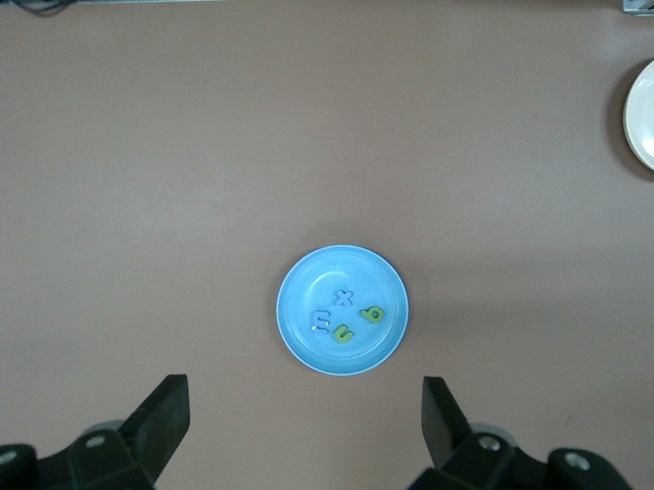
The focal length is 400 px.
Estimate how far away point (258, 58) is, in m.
0.608
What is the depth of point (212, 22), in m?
0.604
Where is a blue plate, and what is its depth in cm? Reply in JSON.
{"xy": [341, 300], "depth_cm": 62.0}
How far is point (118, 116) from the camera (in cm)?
60.6
